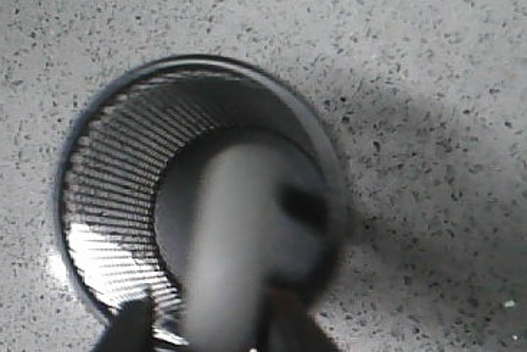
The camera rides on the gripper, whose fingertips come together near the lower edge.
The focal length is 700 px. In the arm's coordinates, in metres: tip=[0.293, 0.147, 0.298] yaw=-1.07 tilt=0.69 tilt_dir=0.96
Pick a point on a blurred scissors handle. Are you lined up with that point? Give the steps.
Blurred scissors handle: at (233, 243)
Spot straight below the gripper: (212, 348)
Offset right in the picture ≈ 0.005 m
Offset up in the picture ≈ 0.017 m
Picture right, in the arm's axes = (cos(yaw), sin(yaw)) = (cos(-1.07), sin(-1.07)) = (0.480, -0.877)
Picture up, in the arm's axes = (-sin(yaw), cos(yaw)) = (0.877, 0.480)
Move = offset right × picture right + offset up × picture up = 0.005 × (0.480, -0.877) + 0.017 × (0.877, 0.480) = (0.017, 0.004) m
New position = tip + move = (0.293, 0.147) + (0.017, 0.004) = (0.310, 0.151) m
Distance to move = √(0.017² + 0.004²) = 0.017 m
Lined up (within 0.02 m)? 0.017 < 0.02, so yes
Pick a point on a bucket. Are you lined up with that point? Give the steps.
Bucket: at (117, 201)
Spot straight below the gripper: (212, 348)
Offset right in the picture ≈ -0.078 m
Offset up in the picture ≈ 0.051 m
Picture right, in the arm's axes = (cos(yaw), sin(yaw)) = (cos(-1.07), sin(-1.07)) = (0.480, -0.877)
Picture up, in the arm's axes = (-sin(yaw), cos(yaw)) = (0.877, 0.480)
Move = offset right × picture right + offset up × picture up = -0.078 × (0.480, -0.877) + 0.051 × (0.877, 0.480) = (0.007, 0.093) m
New position = tip + move = (0.293, 0.147) + (0.007, 0.093) = (0.300, 0.240) m
Distance to move = √(0.007² + 0.093²) = 0.093 m
Lined up (within 0.02 m)? 0.093 ≥ 0.02, so no
